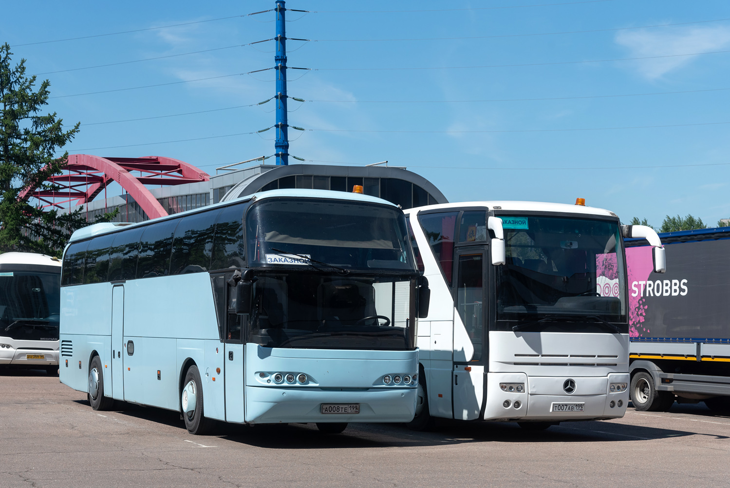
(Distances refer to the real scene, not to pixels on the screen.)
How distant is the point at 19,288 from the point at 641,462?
807 inches

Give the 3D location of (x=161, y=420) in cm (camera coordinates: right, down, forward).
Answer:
(-347, 301, 1544)

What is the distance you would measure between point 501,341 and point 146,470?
5.29 m

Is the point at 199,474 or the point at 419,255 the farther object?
the point at 419,255

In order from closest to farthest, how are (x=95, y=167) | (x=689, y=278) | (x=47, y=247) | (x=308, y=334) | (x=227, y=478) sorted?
(x=227, y=478), (x=308, y=334), (x=689, y=278), (x=47, y=247), (x=95, y=167)

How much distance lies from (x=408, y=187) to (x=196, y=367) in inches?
1493

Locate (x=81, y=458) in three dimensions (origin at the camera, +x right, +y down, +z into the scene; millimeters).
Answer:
(-3188, 2415, 10156)

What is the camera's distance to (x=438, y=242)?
13867mm

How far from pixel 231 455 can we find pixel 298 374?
1260mm

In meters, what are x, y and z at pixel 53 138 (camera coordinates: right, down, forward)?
(-15.41, -5.23, 44.72)

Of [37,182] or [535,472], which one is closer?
[535,472]

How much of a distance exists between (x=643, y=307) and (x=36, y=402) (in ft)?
40.3

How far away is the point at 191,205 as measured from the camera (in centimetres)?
6794

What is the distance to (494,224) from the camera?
40.5 feet

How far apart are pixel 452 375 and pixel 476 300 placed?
1184 millimetres

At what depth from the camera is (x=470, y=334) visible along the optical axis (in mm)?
12875

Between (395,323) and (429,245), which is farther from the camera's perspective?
(429,245)

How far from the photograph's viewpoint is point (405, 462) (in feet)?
33.5

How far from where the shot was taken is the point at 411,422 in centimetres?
1455

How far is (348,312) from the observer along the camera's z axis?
11.5 metres

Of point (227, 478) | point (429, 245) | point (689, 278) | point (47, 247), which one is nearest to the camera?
point (227, 478)

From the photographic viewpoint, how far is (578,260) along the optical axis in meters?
12.8

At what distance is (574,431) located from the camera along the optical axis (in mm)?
14844
